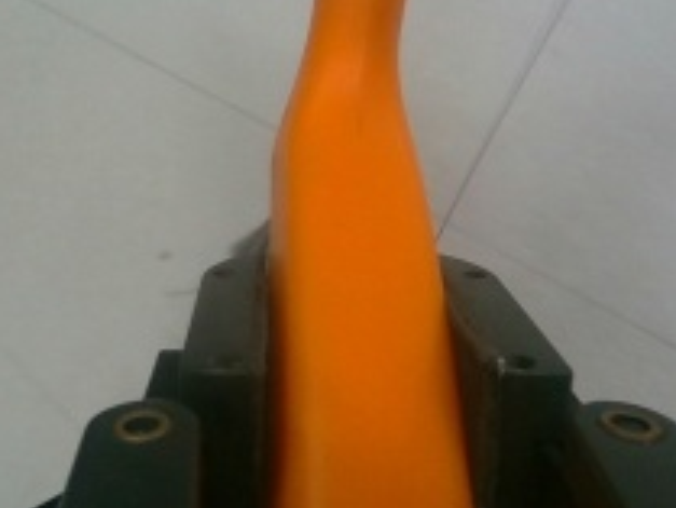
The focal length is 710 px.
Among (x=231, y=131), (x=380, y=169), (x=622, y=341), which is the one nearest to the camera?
(x=380, y=169)

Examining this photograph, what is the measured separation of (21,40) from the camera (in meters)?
0.240

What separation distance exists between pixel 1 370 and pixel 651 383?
0.488 ft

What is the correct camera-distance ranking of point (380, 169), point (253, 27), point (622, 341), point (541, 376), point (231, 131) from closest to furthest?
1. point (541, 376)
2. point (380, 169)
3. point (622, 341)
4. point (231, 131)
5. point (253, 27)

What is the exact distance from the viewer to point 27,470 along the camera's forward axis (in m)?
0.154

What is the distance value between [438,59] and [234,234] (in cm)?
7.6

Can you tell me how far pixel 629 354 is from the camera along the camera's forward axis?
0.487 ft

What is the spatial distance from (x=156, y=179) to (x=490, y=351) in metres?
0.137

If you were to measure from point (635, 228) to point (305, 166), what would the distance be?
0.093 metres

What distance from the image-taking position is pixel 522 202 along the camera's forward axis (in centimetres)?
17.2

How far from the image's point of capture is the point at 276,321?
0.092 metres

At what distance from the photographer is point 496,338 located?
0.269 ft

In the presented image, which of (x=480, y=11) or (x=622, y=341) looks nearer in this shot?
(x=622, y=341)

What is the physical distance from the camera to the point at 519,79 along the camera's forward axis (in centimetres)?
19.2

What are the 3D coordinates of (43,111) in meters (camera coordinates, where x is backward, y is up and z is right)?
(-0.218, 0.045, -0.094)

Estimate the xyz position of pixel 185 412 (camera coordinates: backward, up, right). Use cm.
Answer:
(-7.1, -1.6, -1.6)

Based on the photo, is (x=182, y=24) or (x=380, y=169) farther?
(x=182, y=24)

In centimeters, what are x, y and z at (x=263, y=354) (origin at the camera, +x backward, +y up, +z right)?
(-8.0, -1.2, -0.9)

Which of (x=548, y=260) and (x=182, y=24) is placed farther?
(x=182, y=24)

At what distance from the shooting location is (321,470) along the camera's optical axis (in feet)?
0.253

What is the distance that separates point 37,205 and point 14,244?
0.044 feet

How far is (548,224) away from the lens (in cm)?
16.8

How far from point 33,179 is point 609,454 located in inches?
7.18
